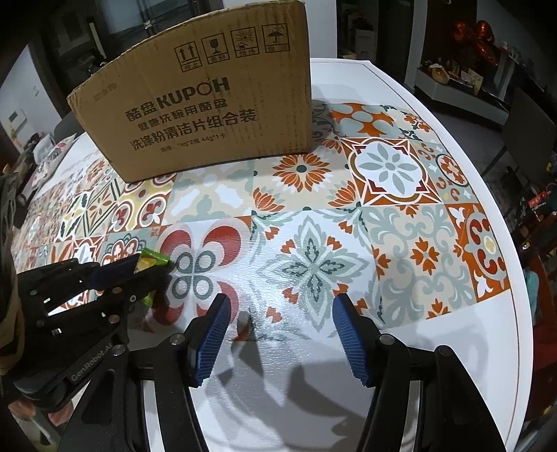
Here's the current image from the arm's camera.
Operator: Is the spot at pixel [436, 356] nearer to the camera than the spot at pixel [403, 218], or the other way round?
Robot: In the comparison between the spot at pixel [403, 218] and the spot at pixel [436, 356], the closer to the camera is the spot at pixel [436, 356].
Operator: depth from camera for the spot at pixel [386, 317]
Answer in m.
Robot: The spot at pixel [386, 317] appears at a camera distance of 0.128 m.
Operator: Which one is less deep in the scene, the spot at pixel [329, 177] or the spot at pixel [342, 301]?
Robot: In the depth comparison of the spot at pixel [329, 177] and the spot at pixel [342, 301], the closer one is the spot at pixel [342, 301].
Operator: How far from the camera would you say the spot at pixel [334, 358] is (m)?
Robot: From where the picture was taken, the spot at pixel [334, 358] is about 0.120 m away.
Operator: What's the camera depth reading for the spot at pixel [177, 324] (m)?
Robot: The distance between the lens and the spot at pixel [177, 324] is 0.139 m.
Operator: how far apart the spot at pixel [436, 356] and the spot at pixel [329, 177]
Answer in m.
Robot: Taking depth into account, the spot at pixel [436, 356] and the spot at pixel [329, 177] are 0.166 m apart.
